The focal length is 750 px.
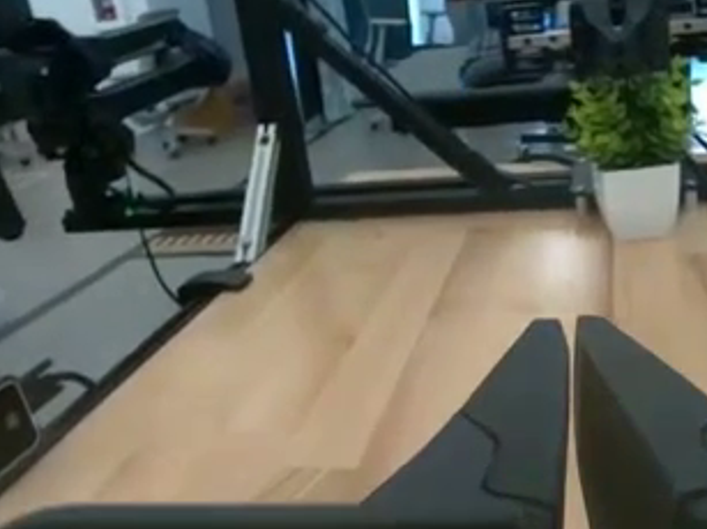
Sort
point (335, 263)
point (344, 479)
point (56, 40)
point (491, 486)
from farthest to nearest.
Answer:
1. point (56, 40)
2. point (335, 263)
3. point (344, 479)
4. point (491, 486)

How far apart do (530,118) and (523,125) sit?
0.018 metres

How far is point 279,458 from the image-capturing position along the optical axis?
0.429m

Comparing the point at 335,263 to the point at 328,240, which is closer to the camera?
the point at 335,263

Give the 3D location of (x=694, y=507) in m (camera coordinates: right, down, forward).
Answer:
(0.027, 0.019, 0.056)

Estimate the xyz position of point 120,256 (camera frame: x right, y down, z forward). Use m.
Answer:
(-0.230, -0.010, 0.821)

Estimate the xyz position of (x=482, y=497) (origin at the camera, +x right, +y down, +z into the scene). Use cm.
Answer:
(1.0, 1.8, 5.8)

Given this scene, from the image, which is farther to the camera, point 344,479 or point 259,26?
point 259,26

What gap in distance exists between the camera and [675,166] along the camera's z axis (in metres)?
0.581

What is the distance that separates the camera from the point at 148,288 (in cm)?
71.9

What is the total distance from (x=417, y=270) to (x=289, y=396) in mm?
196

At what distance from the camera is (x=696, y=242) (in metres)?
0.598

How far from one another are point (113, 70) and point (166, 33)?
82 mm

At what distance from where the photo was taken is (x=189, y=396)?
512mm

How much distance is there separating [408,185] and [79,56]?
1.205 feet

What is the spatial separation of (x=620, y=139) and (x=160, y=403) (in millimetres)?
397

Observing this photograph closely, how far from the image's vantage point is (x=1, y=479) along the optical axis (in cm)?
45.0

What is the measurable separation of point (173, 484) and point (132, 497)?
0.81 inches

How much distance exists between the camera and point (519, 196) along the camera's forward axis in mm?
747

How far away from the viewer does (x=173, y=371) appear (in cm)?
55.1

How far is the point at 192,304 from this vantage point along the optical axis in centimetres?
65.6

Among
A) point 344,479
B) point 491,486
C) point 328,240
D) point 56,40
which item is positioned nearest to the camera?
point 491,486

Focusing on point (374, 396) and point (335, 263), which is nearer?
point (374, 396)
